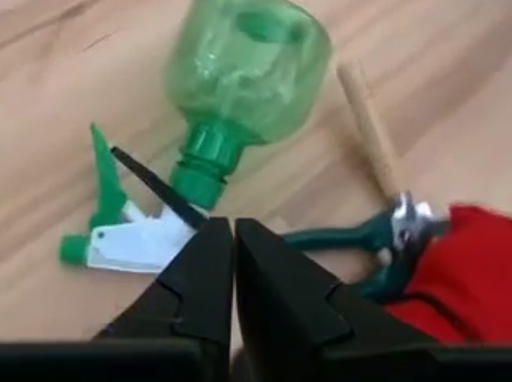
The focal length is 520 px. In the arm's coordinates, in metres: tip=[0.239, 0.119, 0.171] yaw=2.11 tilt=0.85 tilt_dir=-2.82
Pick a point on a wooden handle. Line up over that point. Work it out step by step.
Wooden handle: at (377, 137)
Going straight down, the gripper lands at: (125, 347)
Error right in the image ≈ 0.150 m
Error up in the image ≈ 0.128 m
Image right, in the arm's axes = (cos(yaw), sin(yaw)) = (cos(2.11), sin(2.11)) = (-0.513, 0.858)
Image up, in the arm's axes = (-sin(yaw), cos(yaw)) = (-0.858, -0.513)
Move = error right × image right + error up × image up = 0.150 × (-0.513, 0.858) + 0.128 × (-0.858, -0.513) = (-0.187, 0.063) m
Goal = tip + move = (0.239, 0.119) + (-0.187, 0.063) = (0.052, 0.182) m
Length of the move = √((-0.187)² + 0.063²) = 0.197 m
Lined up before moving (within 0.02 m)? 0.197 ≥ 0.02, so no
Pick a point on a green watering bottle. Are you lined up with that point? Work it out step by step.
Green watering bottle: at (249, 61)
Going straight down, the gripper lands at: (125, 347)
Error right in the image ≈ 0.045 m
Error up in the image ≈ 0.130 m
Image right, in the arm's axes = (cos(yaw), sin(yaw)) = (cos(2.11), sin(2.11)) = (-0.513, 0.858)
Image up, in the arm's axes = (-sin(yaw), cos(yaw)) = (-0.858, -0.513)
Move = error right × image right + error up × image up = 0.045 × (-0.513, 0.858) + 0.130 × (-0.858, -0.513) = (-0.135, -0.028) m
Goal = tip + move = (0.239, 0.119) + (-0.135, -0.028) = (0.104, 0.091) m
Length of the move = √((-0.135)² + (-0.028)²) = 0.138 m
Lined up (within 0.02 m)? 0.138 ≥ 0.02, so no
